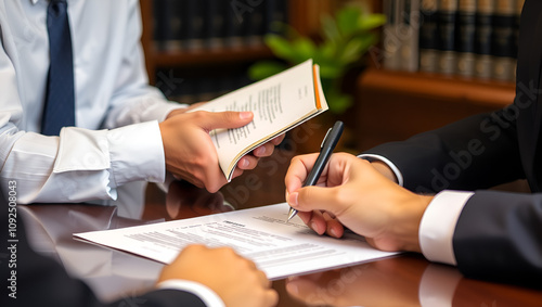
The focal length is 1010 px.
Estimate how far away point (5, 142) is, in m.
1.111
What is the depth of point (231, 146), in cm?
109.3
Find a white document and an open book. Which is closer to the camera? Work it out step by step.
White document: at (245, 240), depth ~ 92.2 cm
Open book: at (267, 111), depth ~ 109.7 cm
Compare the depths: 92.2 < 109.7
Answer: white document
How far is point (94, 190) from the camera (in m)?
1.086
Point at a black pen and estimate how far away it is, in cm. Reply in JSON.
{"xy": [322, 157], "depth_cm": 98.4}
